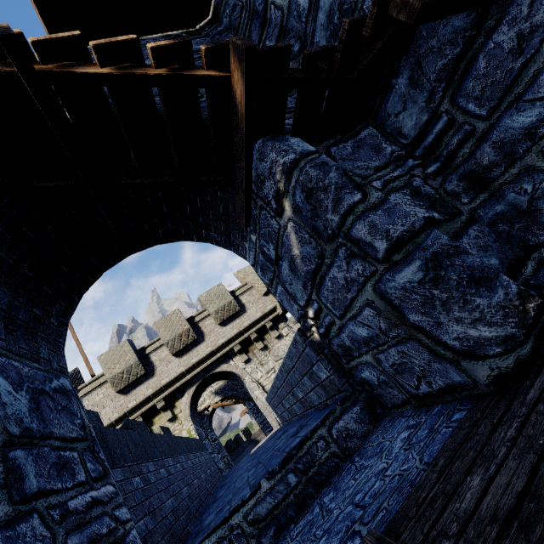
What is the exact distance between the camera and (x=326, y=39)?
3.21 m

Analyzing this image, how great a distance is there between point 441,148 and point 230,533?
4364 millimetres

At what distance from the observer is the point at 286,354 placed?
4.73 metres

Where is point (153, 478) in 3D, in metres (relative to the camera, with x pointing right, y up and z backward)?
(-1.76, -3.06, -4.04)

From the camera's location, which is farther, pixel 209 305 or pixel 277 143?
pixel 209 305

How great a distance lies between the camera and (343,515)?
6.88 ft

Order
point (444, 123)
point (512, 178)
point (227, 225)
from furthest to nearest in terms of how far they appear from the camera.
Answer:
1. point (227, 225)
2. point (444, 123)
3. point (512, 178)

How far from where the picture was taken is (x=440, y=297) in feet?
6.13

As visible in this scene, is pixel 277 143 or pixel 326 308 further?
pixel 326 308

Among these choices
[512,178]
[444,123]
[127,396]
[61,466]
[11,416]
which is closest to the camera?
[11,416]

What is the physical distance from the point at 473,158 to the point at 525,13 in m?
1.02

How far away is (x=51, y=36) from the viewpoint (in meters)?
1.90

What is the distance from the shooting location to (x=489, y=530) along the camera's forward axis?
3.54ft

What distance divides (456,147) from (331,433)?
11.0ft

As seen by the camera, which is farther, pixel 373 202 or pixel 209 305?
pixel 209 305

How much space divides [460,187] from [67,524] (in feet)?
14.1

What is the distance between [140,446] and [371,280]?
4.46 m

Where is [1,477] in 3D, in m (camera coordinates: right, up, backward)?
(-1.67, -1.26, -1.67)

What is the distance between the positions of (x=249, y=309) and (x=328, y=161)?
1229cm

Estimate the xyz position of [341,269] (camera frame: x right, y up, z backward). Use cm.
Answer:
(65, 2, -256)

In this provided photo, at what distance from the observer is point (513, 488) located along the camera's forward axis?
115 centimetres

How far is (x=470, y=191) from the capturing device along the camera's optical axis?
264cm

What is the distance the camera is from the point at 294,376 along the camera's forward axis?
16.5 feet
